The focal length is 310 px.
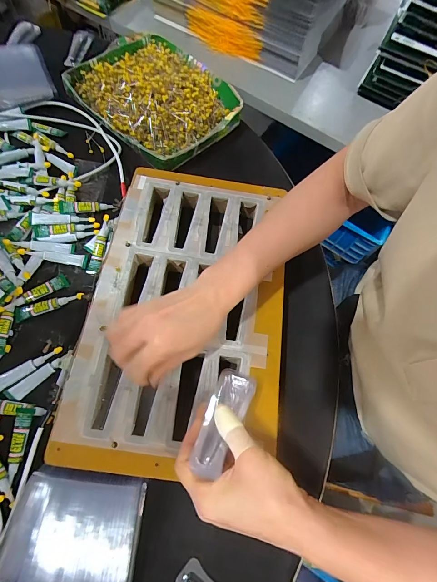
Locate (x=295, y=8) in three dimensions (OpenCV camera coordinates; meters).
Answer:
(0.138, -0.505, 0.552)

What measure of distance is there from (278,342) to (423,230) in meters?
0.19

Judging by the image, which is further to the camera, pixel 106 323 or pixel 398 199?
pixel 106 323

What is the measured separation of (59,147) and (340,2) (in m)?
0.66

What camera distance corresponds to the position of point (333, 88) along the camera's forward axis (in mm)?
634

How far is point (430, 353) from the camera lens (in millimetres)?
211

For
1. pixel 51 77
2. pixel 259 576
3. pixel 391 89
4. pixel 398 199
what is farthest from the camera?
pixel 391 89

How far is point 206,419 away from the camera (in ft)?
0.94

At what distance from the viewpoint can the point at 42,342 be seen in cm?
38.0

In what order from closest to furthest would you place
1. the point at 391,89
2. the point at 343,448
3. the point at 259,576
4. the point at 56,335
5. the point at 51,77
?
the point at 259,576, the point at 56,335, the point at 343,448, the point at 51,77, the point at 391,89

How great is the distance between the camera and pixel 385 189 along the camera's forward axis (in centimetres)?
28.6

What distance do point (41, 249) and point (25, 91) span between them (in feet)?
1.04

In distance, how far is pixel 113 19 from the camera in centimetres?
65.8

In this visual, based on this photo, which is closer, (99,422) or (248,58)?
(99,422)

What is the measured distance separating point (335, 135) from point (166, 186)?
14.29 inches

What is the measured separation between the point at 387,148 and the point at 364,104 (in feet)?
1.56

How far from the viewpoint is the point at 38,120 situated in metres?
0.51

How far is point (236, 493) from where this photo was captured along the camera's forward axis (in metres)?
0.23

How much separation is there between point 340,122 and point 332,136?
4.6 centimetres

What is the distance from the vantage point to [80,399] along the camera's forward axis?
0.32 m

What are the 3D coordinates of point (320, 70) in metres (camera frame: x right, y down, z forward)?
(0.217, -0.471, 0.659)

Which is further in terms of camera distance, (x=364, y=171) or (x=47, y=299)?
(x=47, y=299)

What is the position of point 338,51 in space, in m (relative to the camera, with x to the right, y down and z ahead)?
(0.294, -0.587, 0.757)
